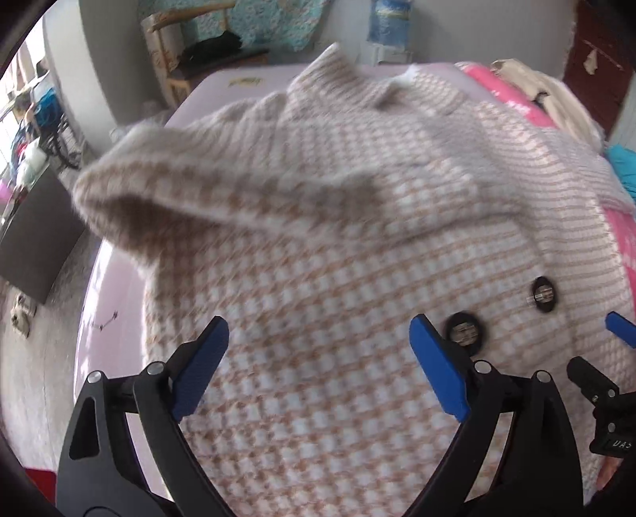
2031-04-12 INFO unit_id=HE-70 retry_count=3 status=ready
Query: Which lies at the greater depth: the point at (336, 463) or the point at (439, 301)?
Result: The point at (439, 301).
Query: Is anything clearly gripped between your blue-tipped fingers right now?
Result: No, nothing clearly gripped
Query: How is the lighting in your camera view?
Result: The scene is lit by soft daylight, with a bright patch at the upper left.
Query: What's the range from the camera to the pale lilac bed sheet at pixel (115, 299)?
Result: 5.3 inches.
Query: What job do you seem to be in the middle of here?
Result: Probably folding or arranging clothing
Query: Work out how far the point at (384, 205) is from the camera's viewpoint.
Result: 5.7 inches.
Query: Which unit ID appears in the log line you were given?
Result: HE-70
